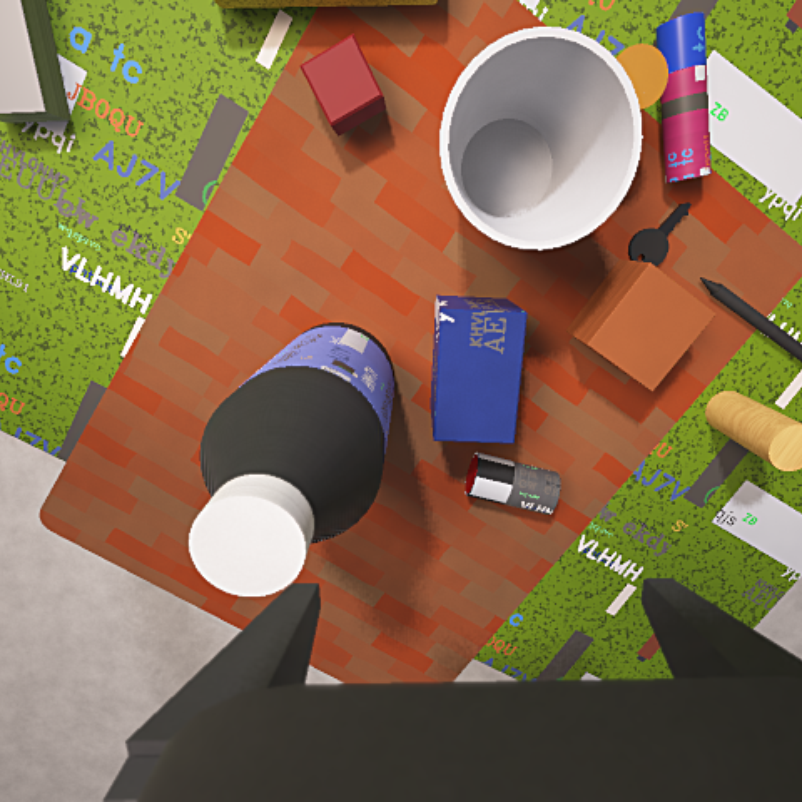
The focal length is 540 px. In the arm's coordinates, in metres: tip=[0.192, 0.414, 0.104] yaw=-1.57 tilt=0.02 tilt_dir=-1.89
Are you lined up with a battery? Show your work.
Battery: pixel (513, 483)
Where the gripper would land: (442, 383)
Offset right in the picture ≈ 0.041 m
Offset up in the picture ≈ -0.068 m
Picture right, in the arm's axes = (cos(yaw), sin(yaw)) = (cos(-1.57), sin(-1.57)) = (0.001, -1.000)
Picture up, in the arm's axes = (-sin(yaw), cos(yaw)) = (1.000, 0.001)
Move = offset right * picture right + offset up * picture up = 0.041 * (0.001, -1.000) + (-0.068) * (1.000, 0.001) = (-0.068, -0.041) m
Goal = tip + move = (0.192, 0.414) + (-0.068, -0.041) = (0.124, 0.373) m
Length of the move = sqrt((-0.068)^2 + (-0.041)^2) = 0.079 m
Lined up (within 0.02 m)? 0.079 >= 0.02, so no
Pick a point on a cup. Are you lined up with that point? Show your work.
Cup: pixel (540, 137)
Where the gripper would land: (442, 383)
Offset right in the picture ≈ 0.052 m
Offset up in the picture ≈ 0.113 m
Picture right, in the arm's axes = (cos(yaw), sin(yaw)) = (cos(-1.57), sin(-1.57)) = (0.001, -1.000)
Picture up, in the arm's axes = (-sin(yaw), cos(yaw)) = (1.000, 0.001)
Move = offset right * picture right + offset up * picture up = 0.052 * (0.001, -1.000) + 0.113 * (1.000, 0.001) = (0.113, -0.052) m
Goal = tip + move = (0.192, 0.414) + (0.113, -0.052) = (0.305, 0.362) m
Length of the move = sqrt(0.113^2 + (-0.052)^2) = 0.124 m
Lined up (within 0.02 m)? 0.124 >= 0.02, so no
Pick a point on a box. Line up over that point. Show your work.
Box: pixel (477, 368)
Where the gripper would land: (442, 383)
Offset right in the picture ≈ 0.016 m
Offset up in the picture ≈ 0.007 m
Picture right, in the arm's axes = (cos(yaw), sin(yaw)) = (cos(-1.57), sin(-1.57)) = (0.001, -1.000)
Picture up, in the arm's axes = (-sin(yaw), cos(yaw)) = (1.000, 0.001)
Move = offset right * picture right + offset up * picture up = 0.016 * (0.001, -1.000) + 0.007 * (1.000, 0.001) = (0.007, -0.016) m
Goal = tip + move = (0.192, 0.414) + (0.007, -0.016) = (0.199, 0.398) m
Length of the move = sqrt(0.007^2 + (-0.016)^2) = 0.017 m
Lined up before the move (within 0.02 m)? 0.017 < 0.02, so yes
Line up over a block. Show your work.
Block: pixel (640, 321)
Where the gripper would land: (442, 383)
Offset right in the picture ≈ 0.097 m
Offset up in the picture ≈ 0.025 m
Picture right, in the arm's axes = (cos(yaw), sin(yaw)) = (cos(-1.57), sin(-1.57)) = (0.001, -1.000)
Picture up, in the arm's axes = (-sin(yaw), cos(yaw)) = (1.000, 0.001)
Move = offset right * picture right + offset up * picture up = 0.097 * (0.001, -1.000) + 0.025 * (1.000, 0.001) = (0.025, -0.097) m
Goal = tip + move = (0.192, 0.414) + (0.025, -0.097) = (0.217, 0.317) m
Length of the move = sqrt(0.025^2 + (-0.097)^2) = 0.100 m
Lined up before the move (within 0.02 m)? 0.100 >= 0.02, so no
